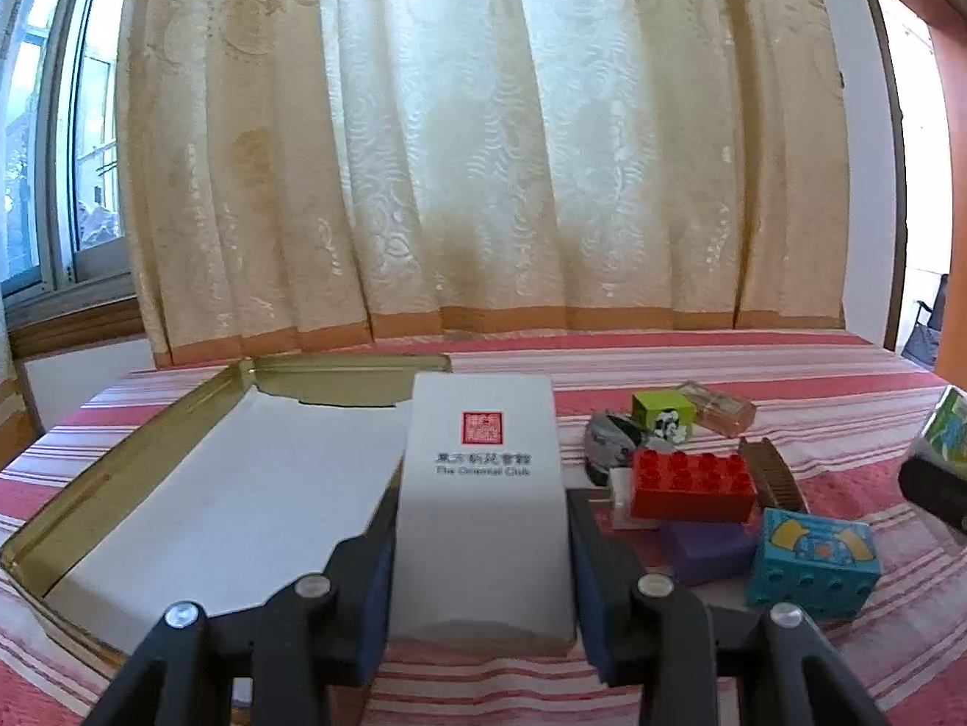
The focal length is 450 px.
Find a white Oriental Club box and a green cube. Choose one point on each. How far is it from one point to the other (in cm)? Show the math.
White Oriental Club box: at (482, 553), depth ≈ 9.6 cm
Green cube: at (666, 413), depth ≈ 29.4 cm
Offset across the image ≈ 12.8 cm
Depth offset = 29.4 - 9.6 = 19.8 cm
Distance = sqrt(offset across the image^2 + depth offset^2) = sqrt(12.8^2 + 19.8^2) = 23.6 cm
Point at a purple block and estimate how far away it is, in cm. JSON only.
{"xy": [702, 553], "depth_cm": 17.8}
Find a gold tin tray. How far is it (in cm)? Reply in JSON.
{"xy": [143, 454], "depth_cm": 23.6}
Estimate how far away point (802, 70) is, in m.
0.405
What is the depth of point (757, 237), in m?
0.514
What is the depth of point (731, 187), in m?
0.491
